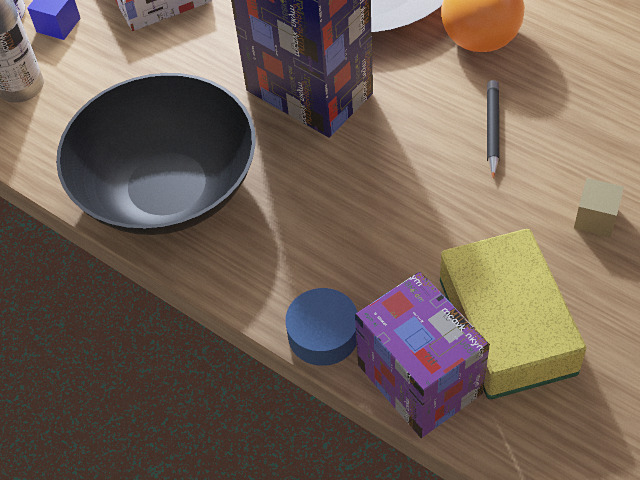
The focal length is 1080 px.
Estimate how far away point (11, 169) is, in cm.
93.9
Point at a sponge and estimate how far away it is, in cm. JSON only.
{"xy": [513, 311], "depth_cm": 78.2}
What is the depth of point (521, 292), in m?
0.791
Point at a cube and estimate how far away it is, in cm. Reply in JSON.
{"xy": [598, 207], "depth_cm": 84.3}
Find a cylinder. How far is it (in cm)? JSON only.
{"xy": [321, 326], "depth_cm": 80.5}
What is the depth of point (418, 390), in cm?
71.8
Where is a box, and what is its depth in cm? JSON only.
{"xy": [421, 353], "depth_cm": 72.6}
